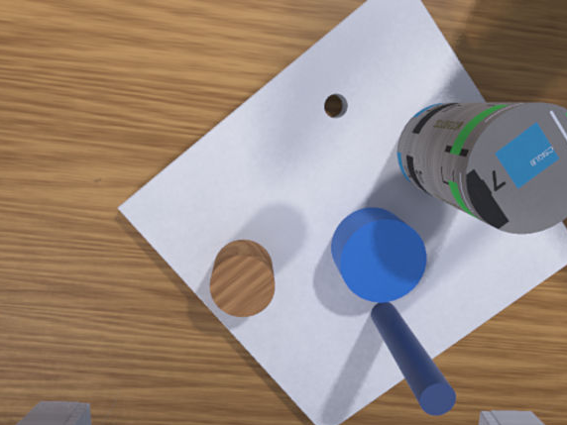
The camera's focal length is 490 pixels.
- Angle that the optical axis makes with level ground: 77°
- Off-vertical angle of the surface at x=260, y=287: 90°
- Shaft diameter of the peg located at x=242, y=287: 2.3 cm
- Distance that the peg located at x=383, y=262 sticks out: 2.1 cm
